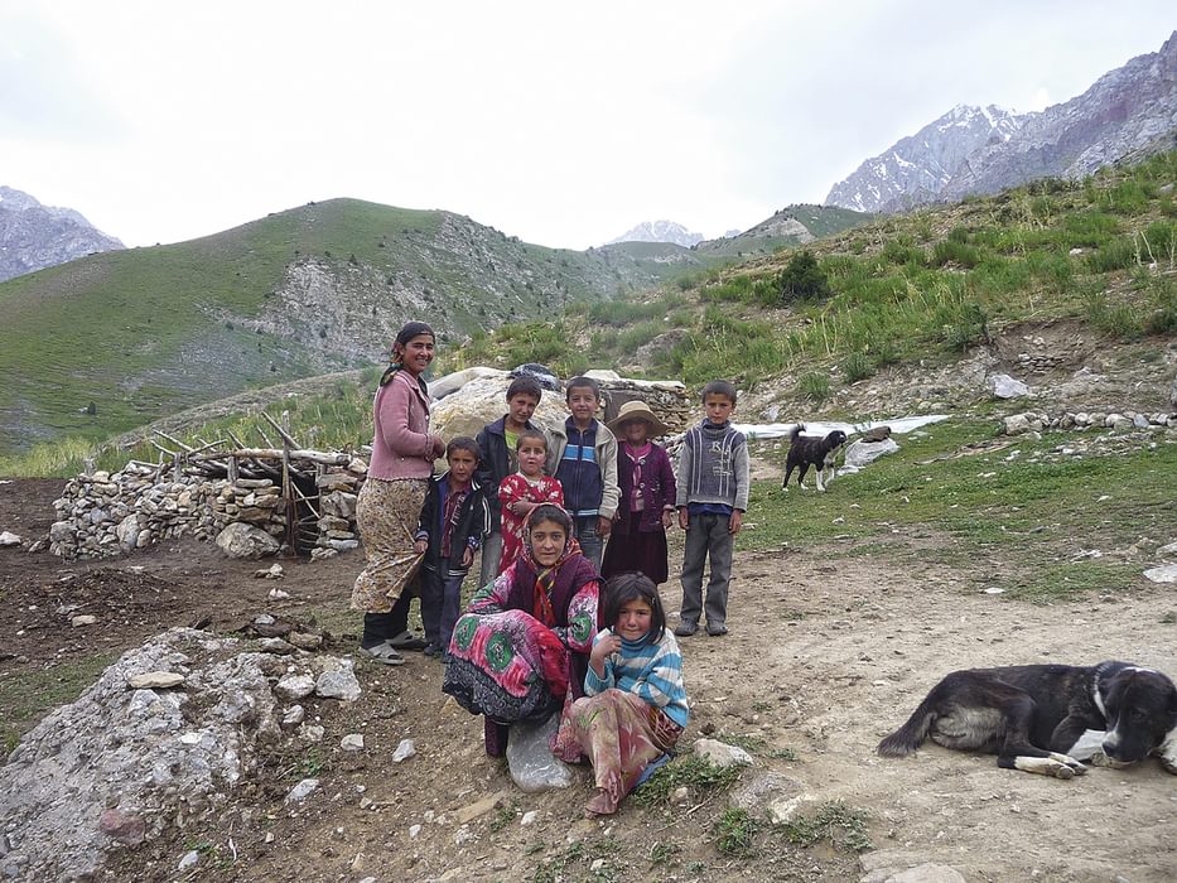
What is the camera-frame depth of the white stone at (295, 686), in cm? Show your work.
Edges: (275, 690), (315, 683)
Actual size parallel to the image plane ≈ 23.1 cm
Apparent size = √((315 − 275)² + (690 − 683)²) = 41 px
Focal length ≈ 670 px
Depth = focal length × actual size / apparent size = 670 × 23.1 / 41 = 377.5 cm
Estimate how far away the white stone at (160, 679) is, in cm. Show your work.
Edges: (128, 680), (185, 680)
Actual size parallel to the image plane ≈ 30.3 cm
Apparent size = 185 − 128 = 57 px
Depth = focal length × actual size / apparent size = 670 × 30.3 / 57 = 356.2 cm
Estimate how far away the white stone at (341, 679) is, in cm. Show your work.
Edges: (315, 690), (362, 690)
Actual size parallel to the image plane ≈ 27.4 cm
Apparent size = 362 − 315 = 47 px
Depth = focal length × actual size / apparent size = 670 × 27.4 / 47 = 390.6 cm
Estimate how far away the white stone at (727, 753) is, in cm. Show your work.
Edges: (694, 746), (753, 764)
Actual size parallel to the image plane ≈ 23.1 cm
Apparent size = √((753 − 694)² + (764 − 746)²) = 62 px
Depth = focal length × actual size / apparent size = 670 × 23.1 / 62 = 249.6 cm
